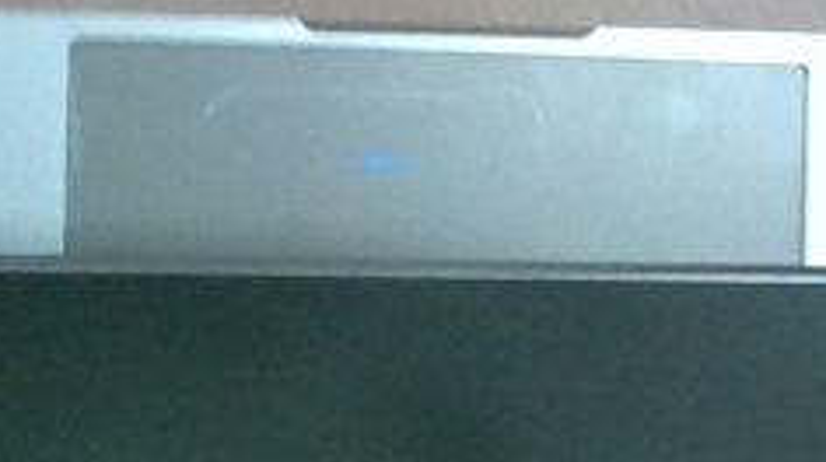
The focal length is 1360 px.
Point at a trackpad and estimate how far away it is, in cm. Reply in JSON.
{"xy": [435, 159], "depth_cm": 24.8}
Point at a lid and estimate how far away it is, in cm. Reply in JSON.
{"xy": [463, 414], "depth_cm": 15.4}
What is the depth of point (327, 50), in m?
0.247
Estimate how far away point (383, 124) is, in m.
0.247
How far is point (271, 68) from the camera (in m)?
0.245
